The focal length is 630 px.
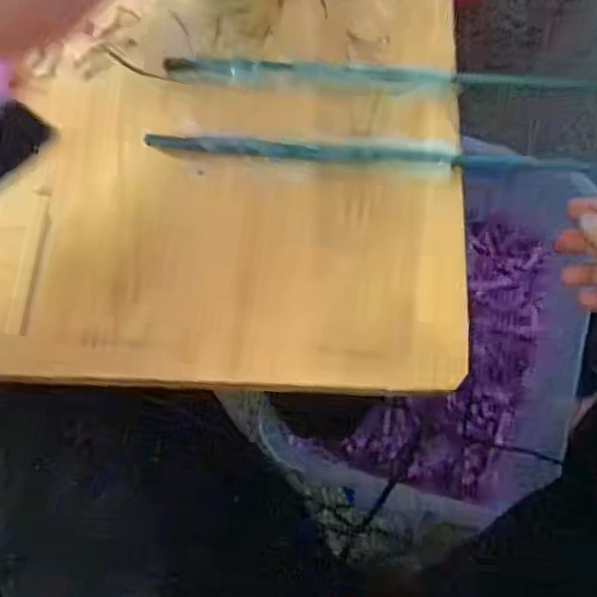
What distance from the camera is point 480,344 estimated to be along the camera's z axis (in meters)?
0.812

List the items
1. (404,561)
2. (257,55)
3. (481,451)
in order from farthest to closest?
(481,451)
(404,561)
(257,55)

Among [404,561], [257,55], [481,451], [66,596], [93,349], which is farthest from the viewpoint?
[481,451]

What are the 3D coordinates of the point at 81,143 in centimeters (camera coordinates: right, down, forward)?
(-11.1, -7.9, 32.1)

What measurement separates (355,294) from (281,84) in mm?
120

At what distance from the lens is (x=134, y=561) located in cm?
45.5

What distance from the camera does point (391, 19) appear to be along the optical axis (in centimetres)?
34.0

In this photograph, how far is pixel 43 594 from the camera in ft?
1.402

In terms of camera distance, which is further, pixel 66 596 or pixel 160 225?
pixel 66 596

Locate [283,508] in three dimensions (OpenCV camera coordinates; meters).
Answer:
(-0.012, 0.169, 0.513)

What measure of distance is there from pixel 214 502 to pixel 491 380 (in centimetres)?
45.9

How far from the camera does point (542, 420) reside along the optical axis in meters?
0.839

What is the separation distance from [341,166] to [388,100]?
4.7 cm

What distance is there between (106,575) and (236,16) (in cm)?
37.4

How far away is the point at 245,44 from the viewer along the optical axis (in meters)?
0.332

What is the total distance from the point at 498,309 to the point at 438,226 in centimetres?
54.9

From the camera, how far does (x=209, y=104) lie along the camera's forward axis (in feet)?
1.057

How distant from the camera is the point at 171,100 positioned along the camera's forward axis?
1.061 ft

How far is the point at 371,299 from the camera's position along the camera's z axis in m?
0.292

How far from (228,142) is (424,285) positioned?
0.397ft

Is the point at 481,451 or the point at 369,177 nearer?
the point at 369,177

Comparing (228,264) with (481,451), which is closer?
(228,264)

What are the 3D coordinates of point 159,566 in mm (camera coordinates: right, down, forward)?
(-99, 191, 462)
